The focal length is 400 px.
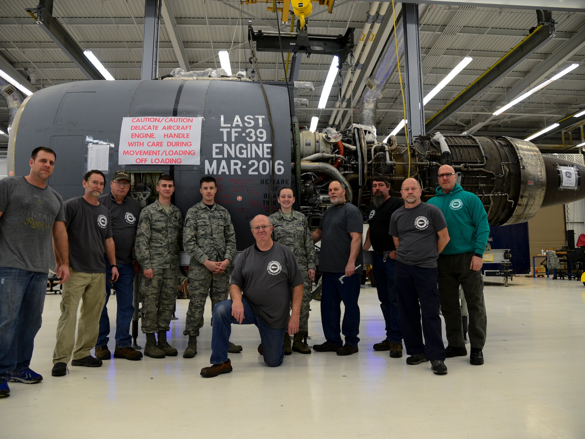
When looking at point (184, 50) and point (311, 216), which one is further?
point (184, 50)

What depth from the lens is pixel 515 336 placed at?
5643mm

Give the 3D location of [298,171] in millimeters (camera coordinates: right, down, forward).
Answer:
(70, -596, 4999)

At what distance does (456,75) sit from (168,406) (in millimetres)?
14475

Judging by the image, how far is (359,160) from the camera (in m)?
5.37

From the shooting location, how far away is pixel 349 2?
36.0ft

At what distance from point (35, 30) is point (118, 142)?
36.1ft

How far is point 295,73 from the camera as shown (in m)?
13.0

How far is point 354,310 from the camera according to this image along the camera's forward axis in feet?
15.1

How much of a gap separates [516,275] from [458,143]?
715 inches

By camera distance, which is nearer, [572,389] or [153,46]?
[572,389]

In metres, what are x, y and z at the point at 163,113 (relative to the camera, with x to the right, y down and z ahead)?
(-1.57, -1.28, 4.80)

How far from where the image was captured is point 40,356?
4379 mm

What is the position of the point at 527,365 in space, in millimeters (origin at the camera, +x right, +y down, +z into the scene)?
(2380, 1484, 4109)

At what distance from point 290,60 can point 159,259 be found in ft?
33.4

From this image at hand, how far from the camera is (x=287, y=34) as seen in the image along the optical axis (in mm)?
7184

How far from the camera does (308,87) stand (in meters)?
7.04

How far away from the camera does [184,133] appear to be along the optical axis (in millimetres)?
4744

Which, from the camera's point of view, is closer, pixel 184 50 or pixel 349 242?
pixel 349 242

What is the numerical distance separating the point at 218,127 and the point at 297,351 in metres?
2.81

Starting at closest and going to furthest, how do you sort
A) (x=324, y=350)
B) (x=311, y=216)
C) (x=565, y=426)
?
(x=565, y=426), (x=324, y=350), (x=311, y=216)

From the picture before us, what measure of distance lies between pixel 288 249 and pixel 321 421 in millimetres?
1784

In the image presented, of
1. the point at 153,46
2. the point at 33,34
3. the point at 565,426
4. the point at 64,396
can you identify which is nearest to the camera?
the point at 565,426
